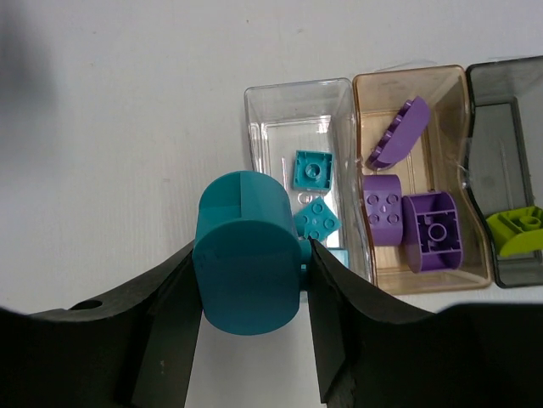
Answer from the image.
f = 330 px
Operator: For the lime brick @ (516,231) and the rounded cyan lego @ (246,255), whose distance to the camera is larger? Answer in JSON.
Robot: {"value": "lime brick"}
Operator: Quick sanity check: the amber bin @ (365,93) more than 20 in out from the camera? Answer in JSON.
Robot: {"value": false}
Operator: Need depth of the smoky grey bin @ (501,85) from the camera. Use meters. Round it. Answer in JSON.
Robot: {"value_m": 0.27}
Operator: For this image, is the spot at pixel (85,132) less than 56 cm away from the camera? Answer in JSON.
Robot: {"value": true}
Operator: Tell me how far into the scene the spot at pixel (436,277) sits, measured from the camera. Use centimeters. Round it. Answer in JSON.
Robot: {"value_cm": 26}
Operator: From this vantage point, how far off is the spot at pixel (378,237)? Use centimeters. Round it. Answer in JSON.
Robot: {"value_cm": 28}
